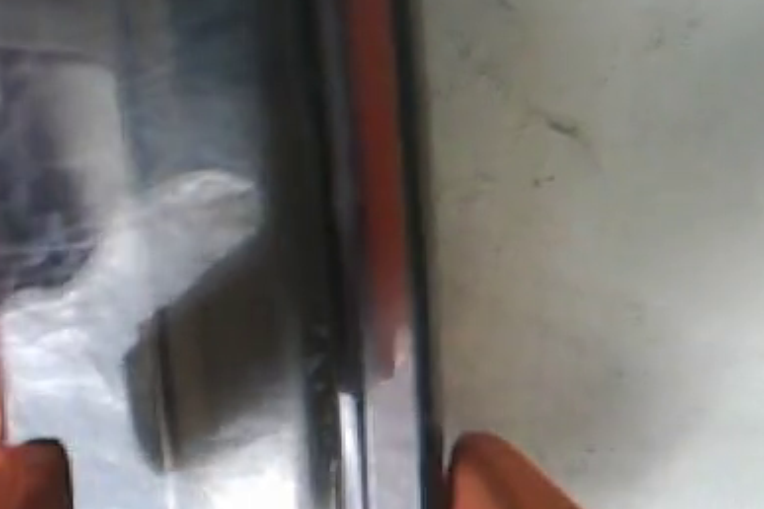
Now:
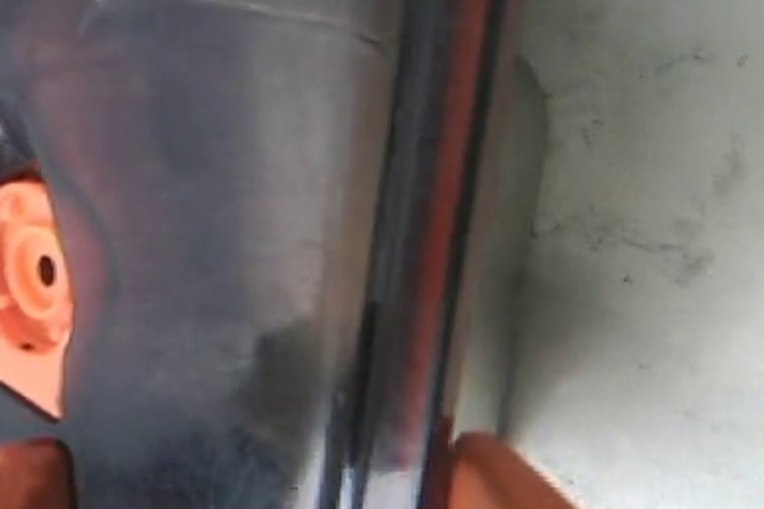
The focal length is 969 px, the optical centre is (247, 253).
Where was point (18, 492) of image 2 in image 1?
on the gripper
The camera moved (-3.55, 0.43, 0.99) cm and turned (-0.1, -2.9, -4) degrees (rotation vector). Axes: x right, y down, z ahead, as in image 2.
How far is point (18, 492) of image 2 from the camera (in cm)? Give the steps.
Match in image 1: it moves with the camera, so can't triangulate
Depth by eye: about 9.9 cm
